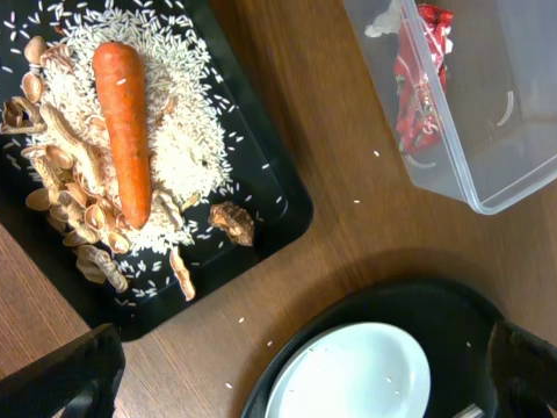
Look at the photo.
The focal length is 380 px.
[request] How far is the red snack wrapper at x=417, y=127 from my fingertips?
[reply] ~259 mm
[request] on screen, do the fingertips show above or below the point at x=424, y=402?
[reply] Above
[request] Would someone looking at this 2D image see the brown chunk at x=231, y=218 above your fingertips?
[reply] Yes
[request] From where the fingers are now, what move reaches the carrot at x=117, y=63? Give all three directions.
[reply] 127 mm left, 50 mm up, 195 mm forward
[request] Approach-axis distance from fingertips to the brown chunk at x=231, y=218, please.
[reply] ~201 mm
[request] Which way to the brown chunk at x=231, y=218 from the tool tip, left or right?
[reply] Left
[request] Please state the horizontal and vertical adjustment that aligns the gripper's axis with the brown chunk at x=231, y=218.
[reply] 62 mm left, 70 mm down
